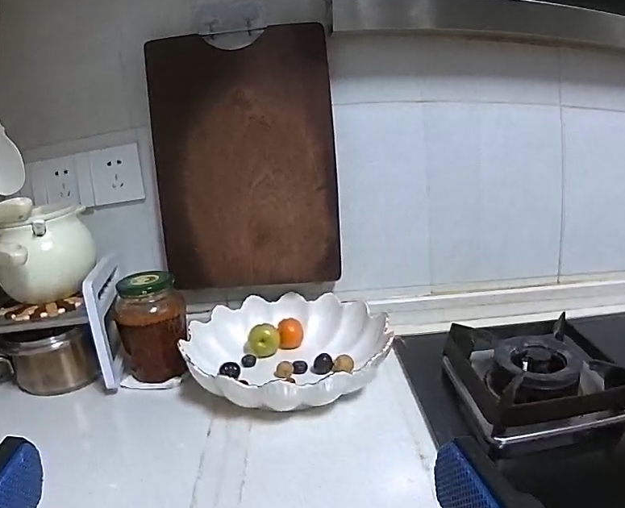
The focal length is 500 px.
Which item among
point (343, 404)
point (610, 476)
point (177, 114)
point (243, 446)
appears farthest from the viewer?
point (177, 114)

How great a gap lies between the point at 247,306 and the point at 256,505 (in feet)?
1.23

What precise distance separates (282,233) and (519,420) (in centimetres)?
42.9

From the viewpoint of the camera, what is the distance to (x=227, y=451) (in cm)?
50.9

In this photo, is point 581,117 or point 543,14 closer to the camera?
point 543,14

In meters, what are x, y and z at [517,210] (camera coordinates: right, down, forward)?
(0.346, -0.078, 0.785)

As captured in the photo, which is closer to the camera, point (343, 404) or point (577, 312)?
point (343, 404)

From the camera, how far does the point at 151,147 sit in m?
0.72

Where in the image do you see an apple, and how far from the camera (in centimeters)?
[262, 340], 69.6 centimeters

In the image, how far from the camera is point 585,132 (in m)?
0.76

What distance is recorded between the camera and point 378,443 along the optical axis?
512mm

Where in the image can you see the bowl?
(357, 371)

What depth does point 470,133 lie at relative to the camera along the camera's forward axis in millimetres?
747

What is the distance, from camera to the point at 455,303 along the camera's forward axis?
2.648 ft

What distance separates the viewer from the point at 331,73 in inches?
28.05

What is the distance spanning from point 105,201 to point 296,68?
1.183 ft

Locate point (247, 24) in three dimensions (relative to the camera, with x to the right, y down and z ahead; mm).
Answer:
(-85, -343, 680)

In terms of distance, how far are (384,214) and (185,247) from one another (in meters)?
0.31

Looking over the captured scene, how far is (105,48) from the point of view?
0.68 m
